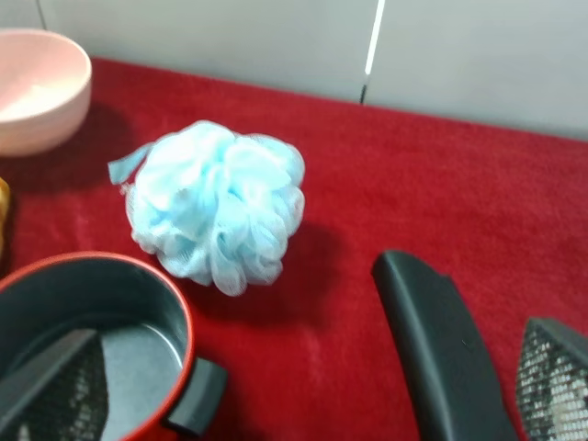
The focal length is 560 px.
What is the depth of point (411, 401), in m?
0.418
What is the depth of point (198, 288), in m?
0.467
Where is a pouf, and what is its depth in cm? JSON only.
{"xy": [219, 204], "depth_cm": 40.6}
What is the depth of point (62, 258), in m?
0.394
